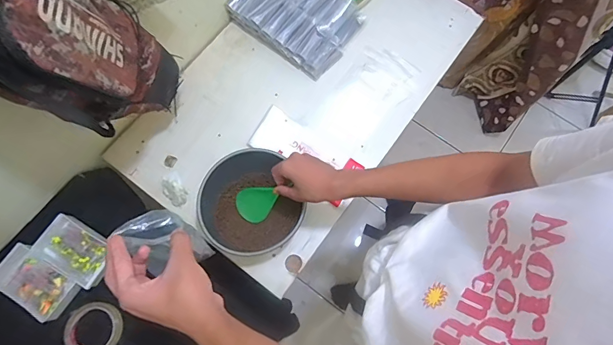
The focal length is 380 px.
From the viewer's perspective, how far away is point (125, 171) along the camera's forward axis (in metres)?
0.843

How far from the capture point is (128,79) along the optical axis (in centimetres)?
57.1

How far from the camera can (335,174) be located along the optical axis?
1.962 feet

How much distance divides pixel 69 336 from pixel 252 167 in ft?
1.465

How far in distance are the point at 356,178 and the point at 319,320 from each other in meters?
0.946

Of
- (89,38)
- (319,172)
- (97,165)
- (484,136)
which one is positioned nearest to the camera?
(89,38)

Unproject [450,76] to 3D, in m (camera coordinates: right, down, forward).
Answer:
(0.597, -0.398, 1.505)

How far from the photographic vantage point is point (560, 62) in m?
1.078

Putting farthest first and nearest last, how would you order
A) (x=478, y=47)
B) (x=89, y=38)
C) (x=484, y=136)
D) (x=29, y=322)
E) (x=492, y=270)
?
(x=484, y=136) > (x=478, y=47) > (x=29, y=322) > (x=89, y=38) > (x=492, y=270)

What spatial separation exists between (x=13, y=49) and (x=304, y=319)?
1200 mm

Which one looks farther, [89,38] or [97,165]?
[97,165]

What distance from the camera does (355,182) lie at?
0.574m

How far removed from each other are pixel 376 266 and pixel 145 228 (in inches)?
11.98

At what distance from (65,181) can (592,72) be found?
193.7 cm

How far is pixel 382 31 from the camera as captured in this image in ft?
2.920

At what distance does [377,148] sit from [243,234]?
1.120ft

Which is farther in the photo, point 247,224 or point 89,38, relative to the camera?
point 247,224

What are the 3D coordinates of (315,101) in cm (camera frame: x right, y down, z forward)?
(2.2, -16.2, 85.5)

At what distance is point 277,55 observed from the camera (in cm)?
89.1

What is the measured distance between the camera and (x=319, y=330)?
134.7 centimetres

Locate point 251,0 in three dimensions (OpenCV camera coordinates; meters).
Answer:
(-0.124, -0.397, 0.871)

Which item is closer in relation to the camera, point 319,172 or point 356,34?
point 319,172

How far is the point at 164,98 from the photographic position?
0.751 metres
